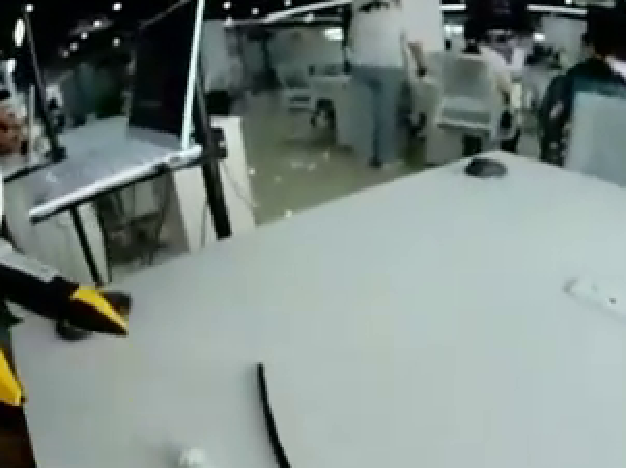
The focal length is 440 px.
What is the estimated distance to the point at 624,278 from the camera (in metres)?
0.496

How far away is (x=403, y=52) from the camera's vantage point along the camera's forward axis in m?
3.265

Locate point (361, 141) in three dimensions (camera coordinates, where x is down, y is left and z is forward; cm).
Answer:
(-81.2, -43.7, 379.2)

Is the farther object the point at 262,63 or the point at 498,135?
the point at 262,63

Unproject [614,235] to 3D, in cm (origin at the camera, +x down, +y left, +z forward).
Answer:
(-2.0, -52.1, 62.7)

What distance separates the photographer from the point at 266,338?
0.436 metres

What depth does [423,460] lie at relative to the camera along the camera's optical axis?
28.3 centimetres

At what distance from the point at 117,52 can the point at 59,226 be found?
3.401 metres

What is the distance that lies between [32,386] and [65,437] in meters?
0.103

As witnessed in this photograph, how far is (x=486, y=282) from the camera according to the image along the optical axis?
0.511 meters

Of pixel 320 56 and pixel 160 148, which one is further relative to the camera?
pixel 320 56

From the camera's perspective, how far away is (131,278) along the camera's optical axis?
1.936 feet

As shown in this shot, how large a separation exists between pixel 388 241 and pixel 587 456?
42.1 centimetres

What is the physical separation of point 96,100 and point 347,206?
4.318m

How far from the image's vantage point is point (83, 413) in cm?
33.7

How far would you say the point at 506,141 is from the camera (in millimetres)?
2946

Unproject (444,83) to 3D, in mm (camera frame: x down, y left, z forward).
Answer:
(-1058, -931, 2853)

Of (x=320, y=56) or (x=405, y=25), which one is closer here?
(x=405, y=25)

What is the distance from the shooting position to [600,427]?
284mm

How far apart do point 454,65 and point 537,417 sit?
113.52 inches

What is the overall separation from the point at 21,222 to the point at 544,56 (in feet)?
15.101

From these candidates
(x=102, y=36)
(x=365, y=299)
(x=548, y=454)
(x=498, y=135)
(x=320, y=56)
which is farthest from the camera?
(x=320, y=56)

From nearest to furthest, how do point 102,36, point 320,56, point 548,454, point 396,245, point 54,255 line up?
point 548,454
point 396,245
point 54,255
point 102,36
point 320,56
